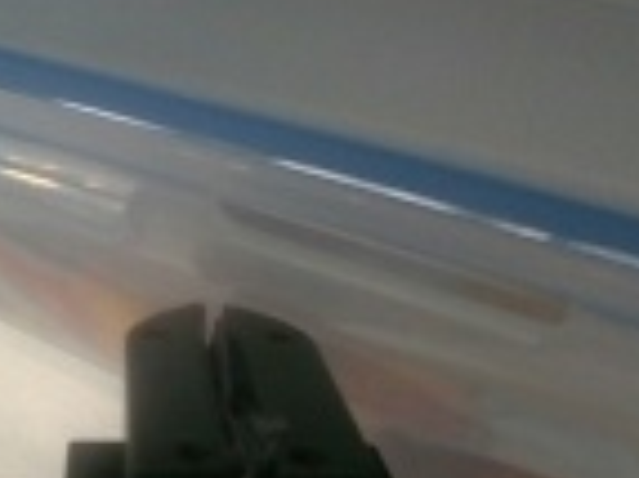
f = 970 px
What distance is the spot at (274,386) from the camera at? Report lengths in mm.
89
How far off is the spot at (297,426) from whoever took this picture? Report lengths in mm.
83
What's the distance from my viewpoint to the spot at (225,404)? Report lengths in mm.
90
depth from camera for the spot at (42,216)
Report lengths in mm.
118
